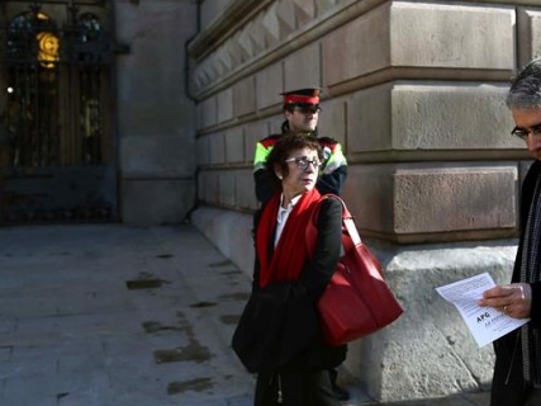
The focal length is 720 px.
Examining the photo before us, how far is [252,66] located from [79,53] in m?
5.30

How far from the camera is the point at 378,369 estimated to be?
443 cm

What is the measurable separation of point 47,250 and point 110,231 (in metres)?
1.76

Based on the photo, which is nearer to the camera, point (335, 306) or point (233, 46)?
point (335, 306)

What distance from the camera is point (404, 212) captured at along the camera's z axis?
457 cm

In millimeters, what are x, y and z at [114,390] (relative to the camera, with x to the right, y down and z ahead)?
(-987, 1187, 4629)

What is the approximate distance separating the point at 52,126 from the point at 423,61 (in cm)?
944

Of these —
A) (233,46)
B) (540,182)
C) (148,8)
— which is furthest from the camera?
(148,8)

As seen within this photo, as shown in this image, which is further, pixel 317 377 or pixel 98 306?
pixel 98 306

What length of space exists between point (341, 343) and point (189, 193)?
380 inches

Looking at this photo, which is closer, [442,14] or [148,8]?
[442,14]

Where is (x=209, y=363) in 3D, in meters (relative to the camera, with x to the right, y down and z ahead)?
(-0.43, 1.14, 5.16)

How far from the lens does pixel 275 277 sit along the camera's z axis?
3304 mm

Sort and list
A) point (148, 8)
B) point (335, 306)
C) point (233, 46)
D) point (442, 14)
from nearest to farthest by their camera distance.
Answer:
point (335, 306)
point (442, 14)
point (233, 46)
point (148, 8)

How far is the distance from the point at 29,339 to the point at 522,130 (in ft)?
15.6

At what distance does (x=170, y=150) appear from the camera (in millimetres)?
12614

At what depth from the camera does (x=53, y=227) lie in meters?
12.5

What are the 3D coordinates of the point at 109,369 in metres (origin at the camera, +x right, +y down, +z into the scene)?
(-1.11, 1.15, 5.02)

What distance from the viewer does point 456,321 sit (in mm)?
4607

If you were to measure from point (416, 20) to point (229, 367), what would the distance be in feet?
8.74

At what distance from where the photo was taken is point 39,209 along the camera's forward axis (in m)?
12.7

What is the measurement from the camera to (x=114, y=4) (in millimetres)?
12591

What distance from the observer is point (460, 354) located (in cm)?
458
